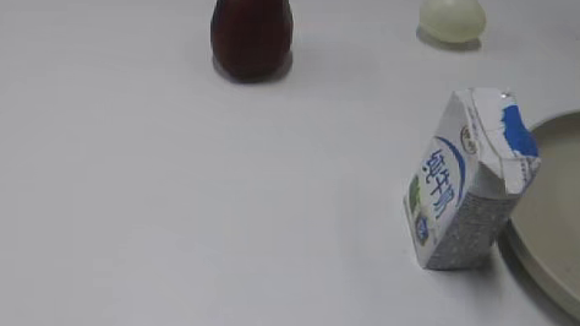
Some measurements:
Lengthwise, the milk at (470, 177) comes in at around 13 cm.
